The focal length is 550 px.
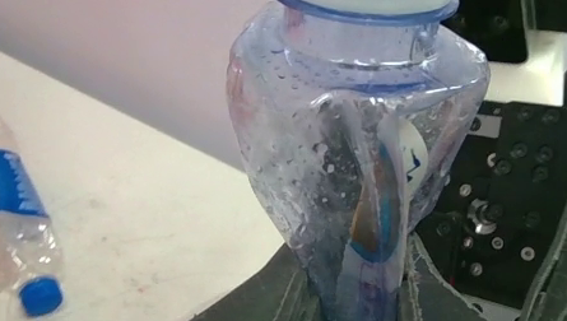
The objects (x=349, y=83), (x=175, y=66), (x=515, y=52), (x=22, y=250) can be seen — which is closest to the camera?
(x=349, y=83)

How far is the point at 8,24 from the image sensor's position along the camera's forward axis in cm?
86.6

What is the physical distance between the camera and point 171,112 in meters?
0.84

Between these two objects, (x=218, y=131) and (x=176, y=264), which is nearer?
(x=176, y=264)

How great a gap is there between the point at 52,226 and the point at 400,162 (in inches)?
21.60

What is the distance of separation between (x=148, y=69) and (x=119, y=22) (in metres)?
0.07

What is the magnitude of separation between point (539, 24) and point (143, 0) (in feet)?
2.17

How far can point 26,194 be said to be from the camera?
1.844 ft

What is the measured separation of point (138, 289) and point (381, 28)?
519 millimetres

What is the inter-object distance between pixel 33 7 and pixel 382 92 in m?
0.86

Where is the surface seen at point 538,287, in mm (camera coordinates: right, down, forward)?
(81, 40, 164)

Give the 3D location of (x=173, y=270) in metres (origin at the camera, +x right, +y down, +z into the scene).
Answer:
(-0.110, 0.115, 0.596)

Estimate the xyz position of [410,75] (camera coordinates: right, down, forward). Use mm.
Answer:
(21, -14, 90)

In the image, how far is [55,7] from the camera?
32.64 inches

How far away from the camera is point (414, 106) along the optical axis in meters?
0.09

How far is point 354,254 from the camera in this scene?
98mm

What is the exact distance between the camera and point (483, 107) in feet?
0.70

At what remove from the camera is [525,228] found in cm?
19.6

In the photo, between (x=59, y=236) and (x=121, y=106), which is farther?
(x=121, y=106)

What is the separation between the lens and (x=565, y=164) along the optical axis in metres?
0.19

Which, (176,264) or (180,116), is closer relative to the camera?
(176,264)

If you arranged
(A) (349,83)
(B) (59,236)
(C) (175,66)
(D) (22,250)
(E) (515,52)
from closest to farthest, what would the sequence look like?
(A) (349,83) < (E) (515,52) < (D) (22,250) < (B) (59,236) < (C) (175,66)

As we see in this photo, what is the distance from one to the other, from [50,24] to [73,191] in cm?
31.5
